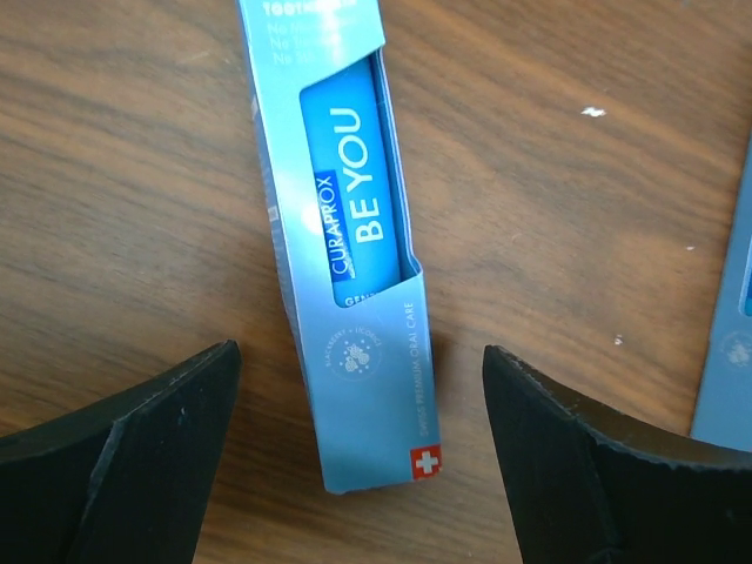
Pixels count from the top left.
you're the gripper. is the light blue carton at (361, 337) less than 0.05 m from your fingertips?
Yes

